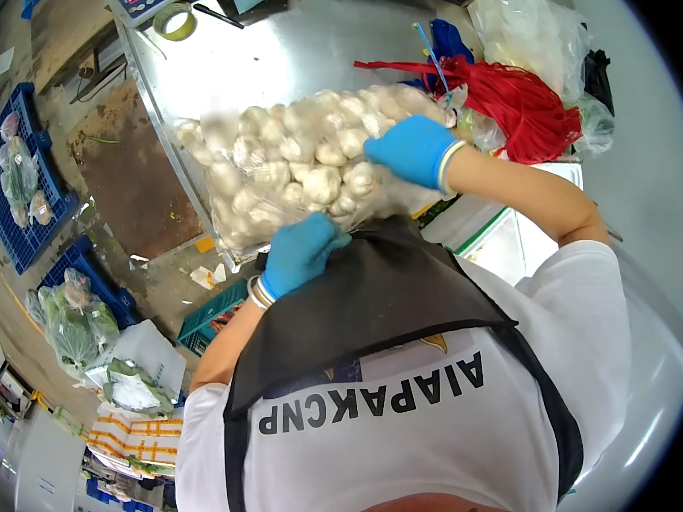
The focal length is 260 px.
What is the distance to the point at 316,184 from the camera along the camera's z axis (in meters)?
0.37

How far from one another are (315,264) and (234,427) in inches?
7.71

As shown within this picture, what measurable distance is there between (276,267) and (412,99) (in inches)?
14.18

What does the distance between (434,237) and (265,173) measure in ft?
2.02

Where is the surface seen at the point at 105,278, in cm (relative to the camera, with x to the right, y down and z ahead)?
(-155.6, 15.6, 122.0)

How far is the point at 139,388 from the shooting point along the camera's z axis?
1.04 meters

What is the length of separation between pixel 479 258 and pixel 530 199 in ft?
2.58

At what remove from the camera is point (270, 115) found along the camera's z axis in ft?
1.20

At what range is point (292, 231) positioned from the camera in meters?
0.30

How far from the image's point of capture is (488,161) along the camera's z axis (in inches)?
10.04

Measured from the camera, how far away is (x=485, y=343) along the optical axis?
0.16m

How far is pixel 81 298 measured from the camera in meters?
1.01

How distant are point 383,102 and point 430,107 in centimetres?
8.5

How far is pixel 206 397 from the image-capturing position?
0.24m

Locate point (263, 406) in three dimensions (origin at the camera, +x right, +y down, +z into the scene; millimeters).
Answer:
(-58, 120, 177)

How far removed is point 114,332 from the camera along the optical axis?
3.838 feet

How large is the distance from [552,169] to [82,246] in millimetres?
2515

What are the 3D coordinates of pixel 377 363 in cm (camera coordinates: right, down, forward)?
(2.9, 8.0, 18.5)
